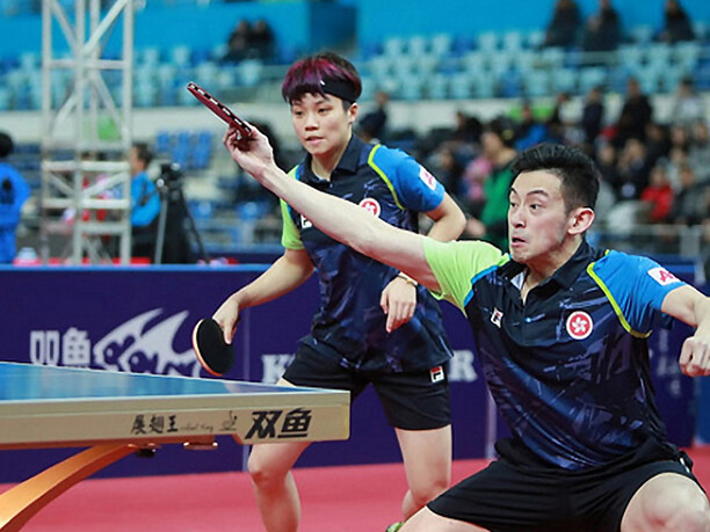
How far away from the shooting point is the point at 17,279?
837 cm

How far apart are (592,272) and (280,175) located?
835 mm

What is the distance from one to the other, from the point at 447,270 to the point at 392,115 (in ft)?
55.1

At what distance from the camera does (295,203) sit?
13.0 feet

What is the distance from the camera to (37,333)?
8.36 meters

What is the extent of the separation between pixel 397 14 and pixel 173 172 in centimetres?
1212

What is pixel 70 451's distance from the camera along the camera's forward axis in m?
8.36

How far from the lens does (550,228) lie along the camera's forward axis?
4032 mm

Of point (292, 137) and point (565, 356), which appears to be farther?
point (292, 137)

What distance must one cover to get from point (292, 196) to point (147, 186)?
9.58m

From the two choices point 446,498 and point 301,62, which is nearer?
point 446,498

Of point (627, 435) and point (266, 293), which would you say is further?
point (266, 293)

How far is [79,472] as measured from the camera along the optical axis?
3.93m

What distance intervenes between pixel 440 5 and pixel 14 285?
50.5 ft

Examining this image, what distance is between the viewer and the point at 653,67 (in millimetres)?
18778

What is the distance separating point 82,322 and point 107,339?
0.16 metres

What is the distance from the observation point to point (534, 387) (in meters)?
4.07

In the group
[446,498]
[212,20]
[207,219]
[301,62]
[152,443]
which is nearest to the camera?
[152,443]

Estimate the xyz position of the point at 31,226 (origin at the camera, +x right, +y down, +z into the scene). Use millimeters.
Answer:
(-3798, -464, 18523)

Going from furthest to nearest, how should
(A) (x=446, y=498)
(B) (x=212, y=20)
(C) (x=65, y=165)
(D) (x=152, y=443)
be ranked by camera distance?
(B) (x=212, y=20) > (C) (x=65, y=165) > (A) (x=446, y=498) > (D) (x=152, y=443)

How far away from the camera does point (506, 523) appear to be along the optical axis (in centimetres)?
405

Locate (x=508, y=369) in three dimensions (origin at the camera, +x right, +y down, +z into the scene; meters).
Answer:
(0.40, 0.27, 4.12)

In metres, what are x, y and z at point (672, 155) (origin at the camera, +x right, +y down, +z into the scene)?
(3.18, -1.10, 15.92)
